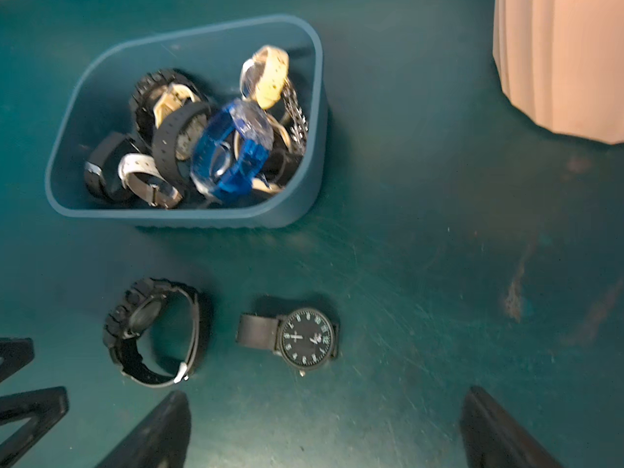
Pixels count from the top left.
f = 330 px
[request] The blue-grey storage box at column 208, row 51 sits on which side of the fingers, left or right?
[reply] Left
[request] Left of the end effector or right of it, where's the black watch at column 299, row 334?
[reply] Left
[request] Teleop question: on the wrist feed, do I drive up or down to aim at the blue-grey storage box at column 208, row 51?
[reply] Up
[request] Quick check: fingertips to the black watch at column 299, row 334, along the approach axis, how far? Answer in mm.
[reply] 118 millimetres
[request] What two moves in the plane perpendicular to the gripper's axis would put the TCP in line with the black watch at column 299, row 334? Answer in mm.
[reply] Left: 13 millimetres; down: 81 millimetres
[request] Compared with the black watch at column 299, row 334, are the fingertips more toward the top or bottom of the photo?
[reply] Bottom
